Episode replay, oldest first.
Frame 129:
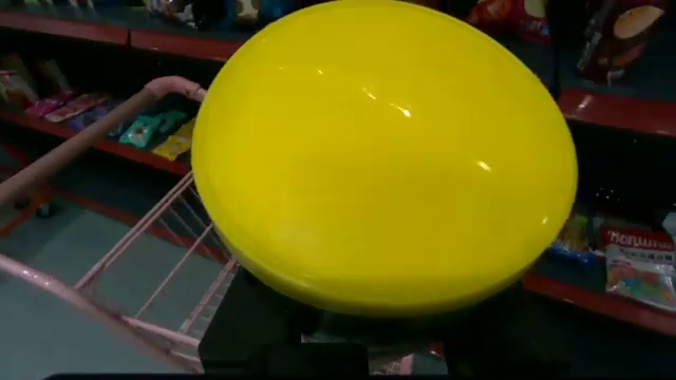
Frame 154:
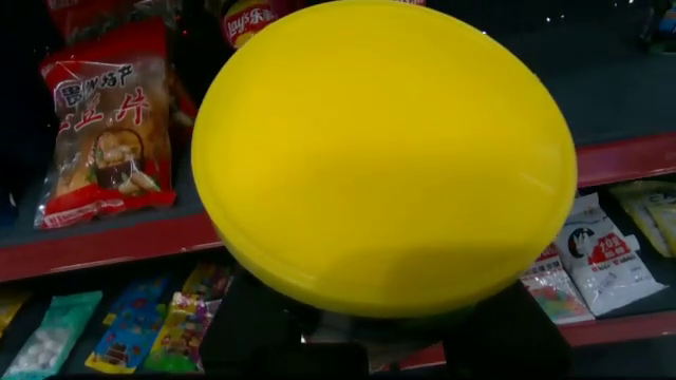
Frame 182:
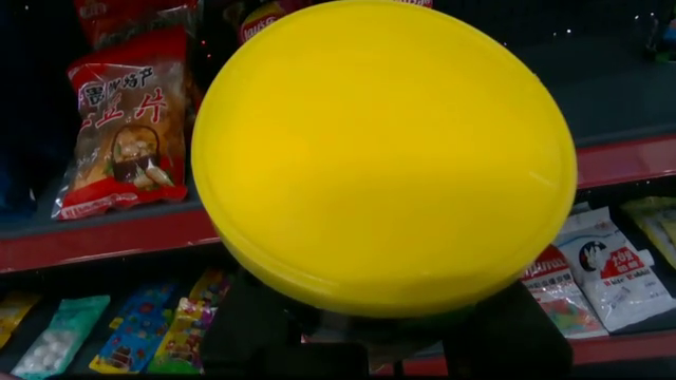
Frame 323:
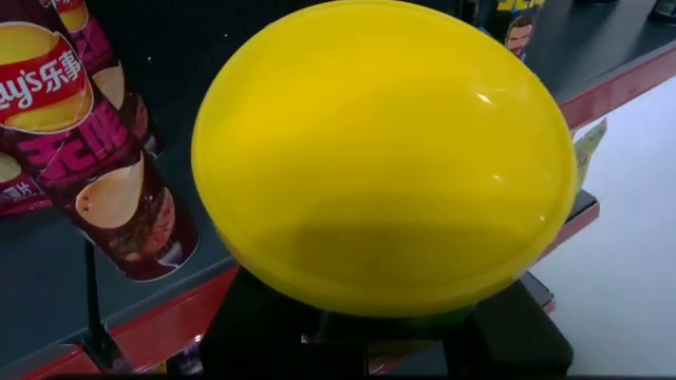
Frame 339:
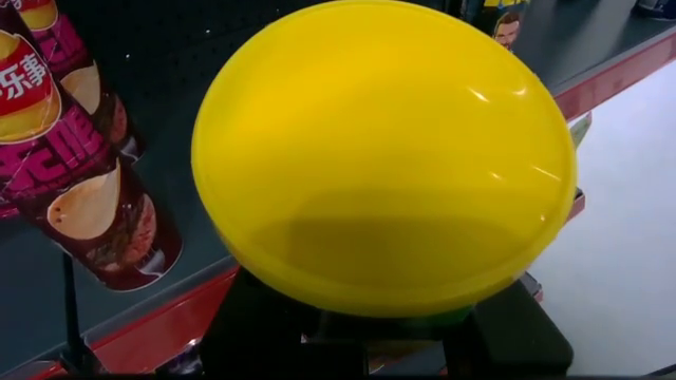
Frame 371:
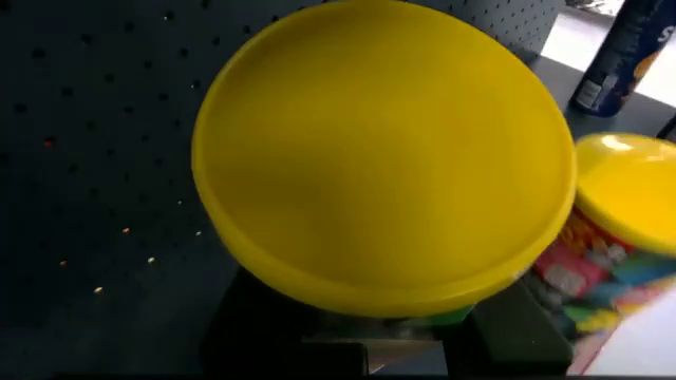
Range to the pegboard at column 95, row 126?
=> 25.2 cm.
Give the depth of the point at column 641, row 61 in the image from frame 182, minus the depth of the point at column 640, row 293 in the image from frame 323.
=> -66.6 cm.
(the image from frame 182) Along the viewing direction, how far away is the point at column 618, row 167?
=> 33.5 cm.
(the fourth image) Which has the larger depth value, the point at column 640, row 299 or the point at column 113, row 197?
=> The point at column 640, row 299.
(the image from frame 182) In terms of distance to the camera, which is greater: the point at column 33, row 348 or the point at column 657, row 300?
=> The point at column 33, row 348.
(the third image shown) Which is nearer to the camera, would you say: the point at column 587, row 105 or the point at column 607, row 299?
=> The point at column 587, row 105.
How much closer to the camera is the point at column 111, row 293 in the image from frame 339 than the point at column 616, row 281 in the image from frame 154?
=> 37.7 cm.
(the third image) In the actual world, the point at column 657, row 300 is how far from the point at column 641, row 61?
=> 41.9 cm.
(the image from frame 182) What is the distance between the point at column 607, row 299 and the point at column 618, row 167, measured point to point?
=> 40.6 cm.
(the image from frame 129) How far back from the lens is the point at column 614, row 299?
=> 70.3 cm.
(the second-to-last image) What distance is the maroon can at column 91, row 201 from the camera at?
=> 19.2 cm.
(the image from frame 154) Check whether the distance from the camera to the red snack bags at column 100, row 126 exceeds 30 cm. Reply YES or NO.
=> YES.
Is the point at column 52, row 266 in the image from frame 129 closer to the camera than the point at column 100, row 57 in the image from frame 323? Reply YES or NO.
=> NO.
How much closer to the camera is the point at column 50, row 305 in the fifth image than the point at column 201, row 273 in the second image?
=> 57.7 cm.
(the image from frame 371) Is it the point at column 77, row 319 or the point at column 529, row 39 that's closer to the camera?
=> The point at column 77, row 319.
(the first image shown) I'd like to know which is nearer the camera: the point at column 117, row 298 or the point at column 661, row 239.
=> The point at column 661, row 239.
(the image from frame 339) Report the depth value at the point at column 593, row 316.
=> 112.2 cm.
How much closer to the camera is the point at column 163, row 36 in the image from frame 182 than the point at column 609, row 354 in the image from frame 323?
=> 55.4 cm.
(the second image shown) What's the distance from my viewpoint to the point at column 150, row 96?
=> 43.7 cm.
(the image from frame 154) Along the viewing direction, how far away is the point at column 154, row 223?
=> 38.4 cm.
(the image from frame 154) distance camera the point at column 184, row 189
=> 41.4 cm.
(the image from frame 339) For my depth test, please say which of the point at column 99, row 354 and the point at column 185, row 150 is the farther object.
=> The point at column 185, row 150.
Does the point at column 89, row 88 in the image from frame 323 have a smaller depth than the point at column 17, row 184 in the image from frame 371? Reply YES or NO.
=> YES.
